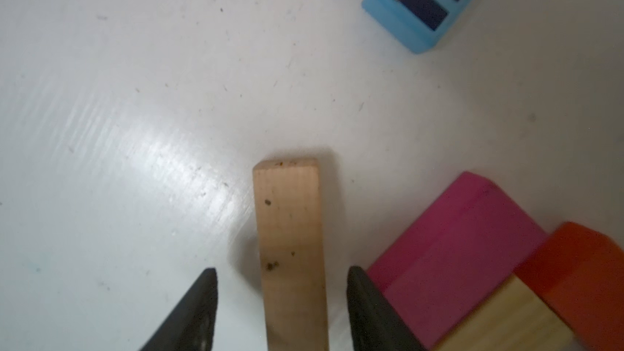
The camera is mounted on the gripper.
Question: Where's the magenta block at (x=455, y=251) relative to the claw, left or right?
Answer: right

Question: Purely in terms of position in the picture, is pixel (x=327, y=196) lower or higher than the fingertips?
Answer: higher

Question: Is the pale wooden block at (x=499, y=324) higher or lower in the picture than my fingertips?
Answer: lower

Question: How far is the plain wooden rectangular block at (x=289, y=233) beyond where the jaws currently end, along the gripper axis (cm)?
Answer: 0.6

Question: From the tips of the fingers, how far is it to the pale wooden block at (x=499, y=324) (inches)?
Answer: 3.3

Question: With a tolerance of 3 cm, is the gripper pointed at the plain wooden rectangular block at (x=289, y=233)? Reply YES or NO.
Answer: YES

